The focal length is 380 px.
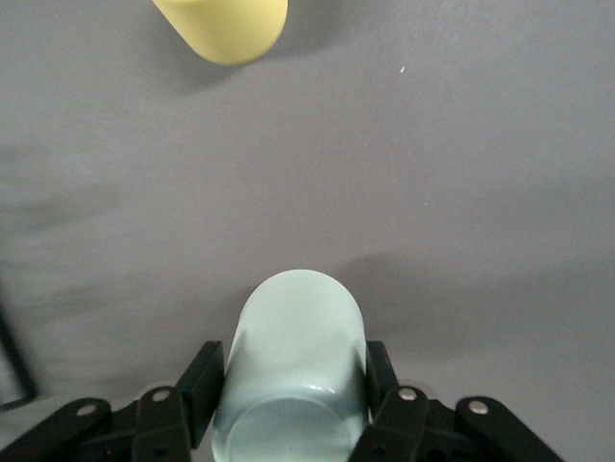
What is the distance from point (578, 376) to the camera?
0.279 meters

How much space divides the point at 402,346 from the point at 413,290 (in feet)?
0.148

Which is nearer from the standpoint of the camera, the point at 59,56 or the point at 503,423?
the point at 503,423

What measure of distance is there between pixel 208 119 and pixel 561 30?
0.770ft

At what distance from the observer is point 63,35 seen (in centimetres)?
24.7

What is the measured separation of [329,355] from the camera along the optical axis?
142 mm

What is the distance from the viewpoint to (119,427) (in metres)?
0.106

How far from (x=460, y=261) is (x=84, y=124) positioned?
11.04 inches

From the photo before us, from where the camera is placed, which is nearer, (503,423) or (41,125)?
(503,423)

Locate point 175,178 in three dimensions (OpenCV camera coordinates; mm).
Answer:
(-93, -37, 263)

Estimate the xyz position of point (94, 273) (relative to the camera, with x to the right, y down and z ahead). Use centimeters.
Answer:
(-16.0, 3.1, 27.9)

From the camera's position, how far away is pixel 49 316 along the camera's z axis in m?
0.287

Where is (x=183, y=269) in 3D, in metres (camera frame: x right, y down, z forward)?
(-0.091, 0.028, 0.276)

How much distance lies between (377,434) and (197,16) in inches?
7.70

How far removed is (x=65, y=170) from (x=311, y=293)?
0.668 feet

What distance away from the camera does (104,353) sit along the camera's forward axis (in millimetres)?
291

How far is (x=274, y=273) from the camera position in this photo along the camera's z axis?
273mm

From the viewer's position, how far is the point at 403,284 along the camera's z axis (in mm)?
271

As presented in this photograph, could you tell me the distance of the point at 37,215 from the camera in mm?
272

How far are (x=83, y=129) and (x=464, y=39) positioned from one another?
0.263 metres
